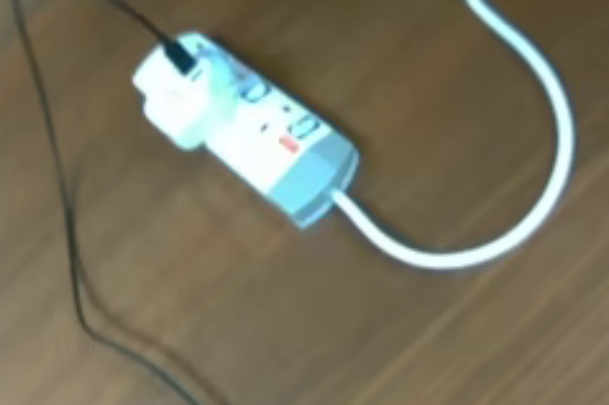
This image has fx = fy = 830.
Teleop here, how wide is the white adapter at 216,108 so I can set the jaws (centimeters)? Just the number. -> 6.9
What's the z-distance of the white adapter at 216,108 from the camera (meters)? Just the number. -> 0.591
